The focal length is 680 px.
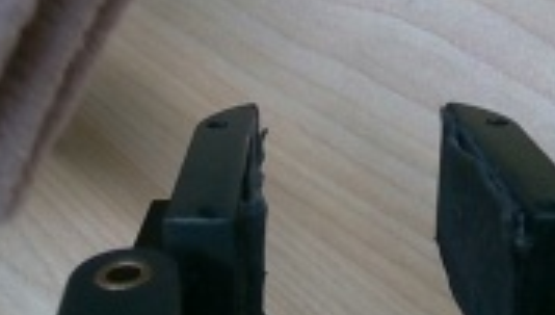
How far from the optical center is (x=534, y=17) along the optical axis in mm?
175

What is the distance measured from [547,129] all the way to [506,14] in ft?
0.110

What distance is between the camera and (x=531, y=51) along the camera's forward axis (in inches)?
6.82

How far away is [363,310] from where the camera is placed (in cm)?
16.5

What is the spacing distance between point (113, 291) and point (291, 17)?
136mm

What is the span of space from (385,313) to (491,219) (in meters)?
0.089

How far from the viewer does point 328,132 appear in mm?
179

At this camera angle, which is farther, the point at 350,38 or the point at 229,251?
the point at 350,38

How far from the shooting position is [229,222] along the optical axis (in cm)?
7.3

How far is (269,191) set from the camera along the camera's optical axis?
178 millimetres

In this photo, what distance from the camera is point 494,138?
88 millimetres

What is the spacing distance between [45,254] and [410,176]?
3.92 inches

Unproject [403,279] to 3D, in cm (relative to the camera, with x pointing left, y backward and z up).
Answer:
(-3.0, -16.5, -2.9)

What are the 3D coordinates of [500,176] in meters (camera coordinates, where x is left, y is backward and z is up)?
(-0.026, -0.079, -0.002)

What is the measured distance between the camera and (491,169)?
81 mm

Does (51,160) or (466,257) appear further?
(51,160)

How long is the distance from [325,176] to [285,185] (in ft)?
0.036

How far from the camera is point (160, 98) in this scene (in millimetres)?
193

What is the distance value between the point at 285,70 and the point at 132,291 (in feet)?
0.413

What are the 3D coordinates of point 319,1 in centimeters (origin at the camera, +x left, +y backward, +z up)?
(-1.2, -19.1, 4.5)
